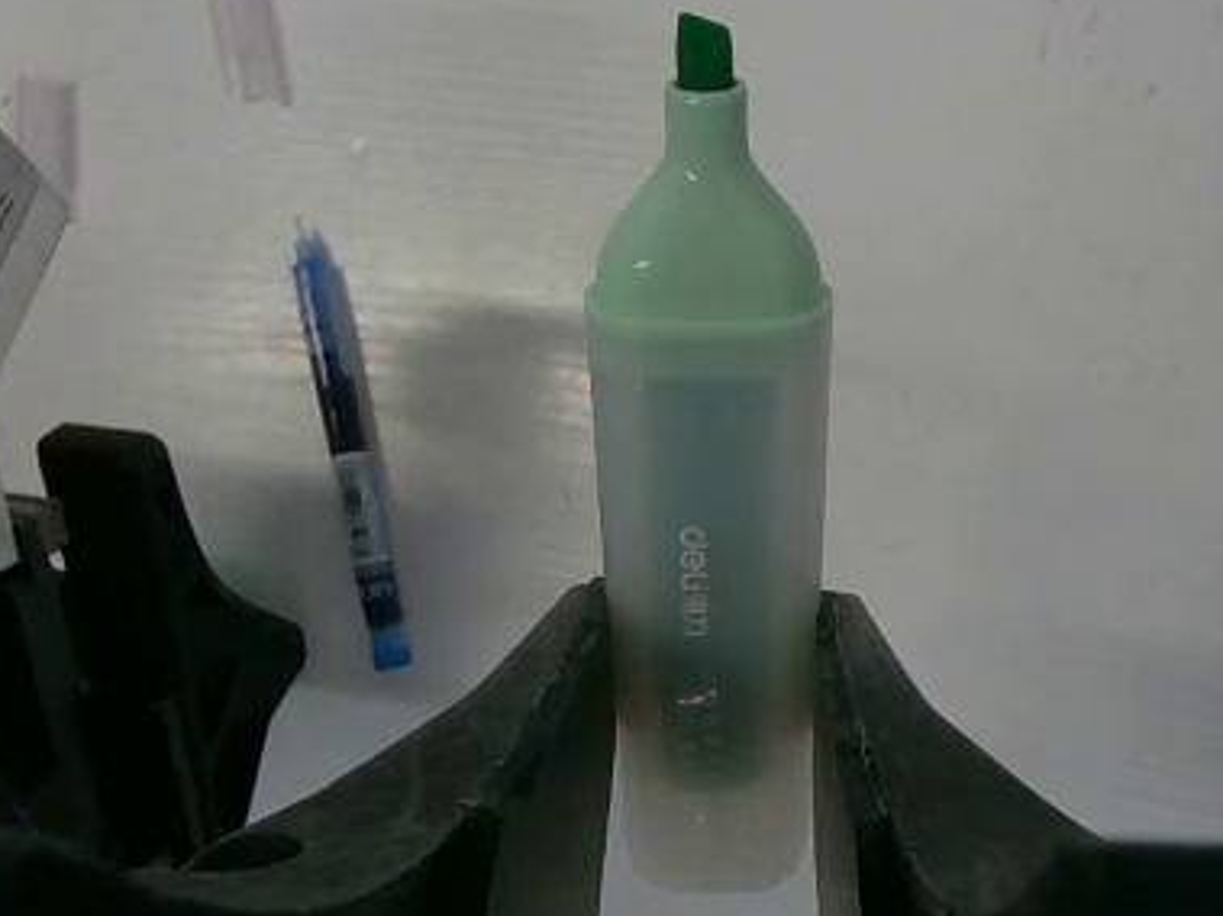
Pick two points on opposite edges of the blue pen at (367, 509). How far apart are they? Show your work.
Physical size ~ 11.9 cm
Endpoints: (310, 229), (399, 665)
Apparent size = sqrt((399 - 310)**2 + (665 - 229)**2) = 445 px
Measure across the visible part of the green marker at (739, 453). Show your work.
Physical size ~ 2.2 cm
Endpoints: (598, 453), (824, 453)
Apparent size = 824 - 598 = 226 px
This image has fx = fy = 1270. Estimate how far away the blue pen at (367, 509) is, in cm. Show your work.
Distance = focal length * physical size / apparent size = 1270 * 11.9 / 445 = 34.0 cm
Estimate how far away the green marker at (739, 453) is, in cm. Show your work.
Distance = focal length * physical size / apparent size = 1270 * 2.2 / 226 = 12.4 cm
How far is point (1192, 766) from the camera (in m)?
0.304
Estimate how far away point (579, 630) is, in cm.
12.8
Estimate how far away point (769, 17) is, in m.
0.324
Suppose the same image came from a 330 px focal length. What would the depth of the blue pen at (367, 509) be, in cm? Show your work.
Distance = focal length * physical size / apparent size = 330 * 11.9 / 445 = 8.8 cm
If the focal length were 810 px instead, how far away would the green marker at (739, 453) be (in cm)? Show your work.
Distance = focal length * physical size / apparent size = 810 * 2.2 / 226 = 7.9 cm
